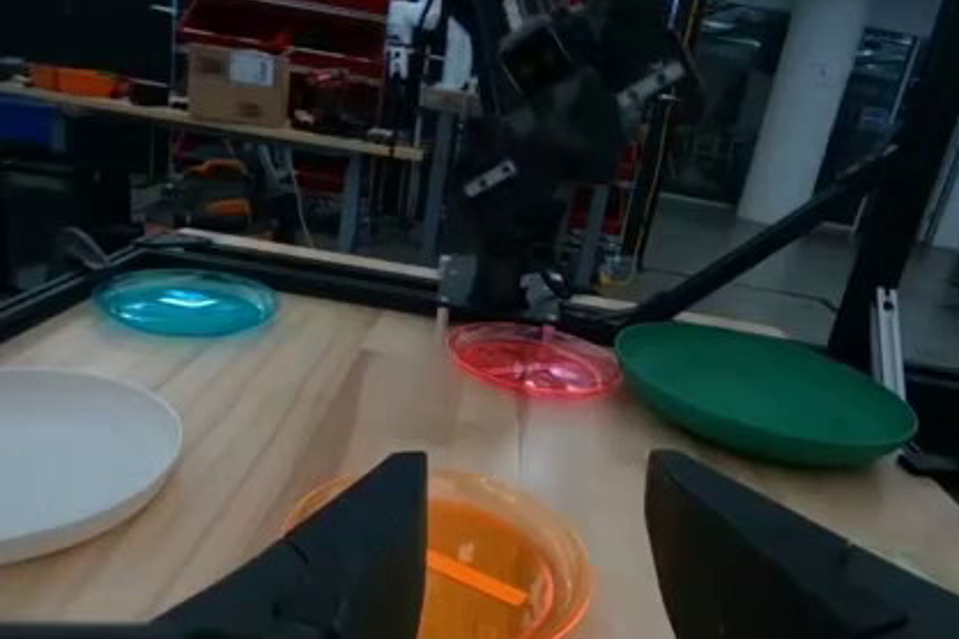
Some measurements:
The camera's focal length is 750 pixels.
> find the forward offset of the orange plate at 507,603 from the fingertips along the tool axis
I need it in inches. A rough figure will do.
Around 8in forward.
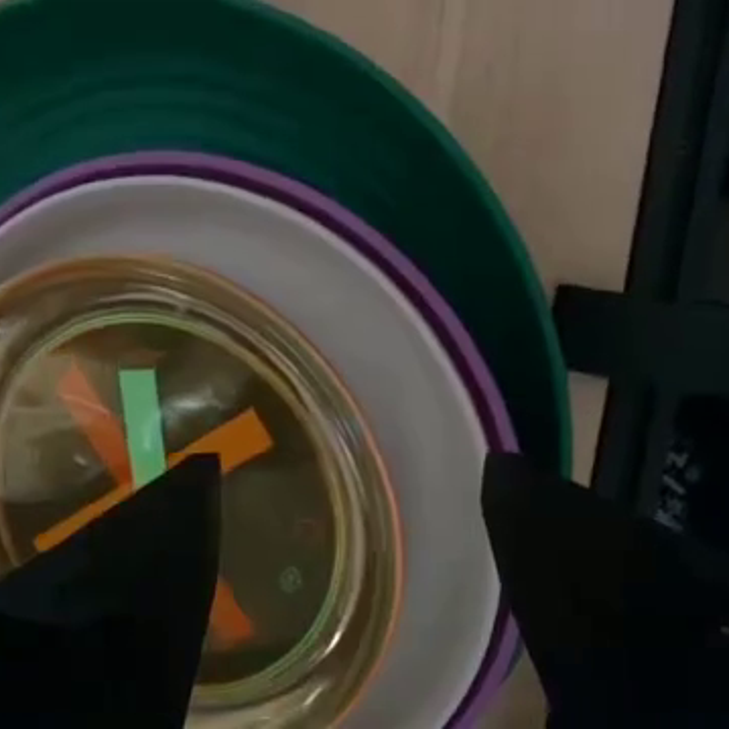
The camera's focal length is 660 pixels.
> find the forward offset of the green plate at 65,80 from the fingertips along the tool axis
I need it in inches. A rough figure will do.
Around 5in forward.
